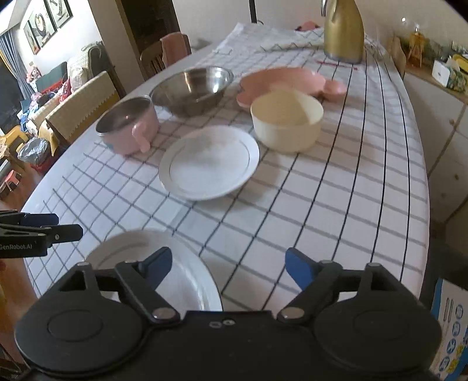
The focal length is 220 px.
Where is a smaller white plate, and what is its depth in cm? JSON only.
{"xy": [209, 163], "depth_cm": 34.5}
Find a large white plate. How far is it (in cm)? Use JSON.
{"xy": [187, 281], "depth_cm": 23.0}
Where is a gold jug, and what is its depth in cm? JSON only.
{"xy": [344, 32], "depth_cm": 46.9}
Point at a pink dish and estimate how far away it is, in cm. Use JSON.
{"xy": [281, 81], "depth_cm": 46.9}
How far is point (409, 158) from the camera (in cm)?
28.7
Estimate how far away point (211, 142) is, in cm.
37.0
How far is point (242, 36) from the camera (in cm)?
71.5
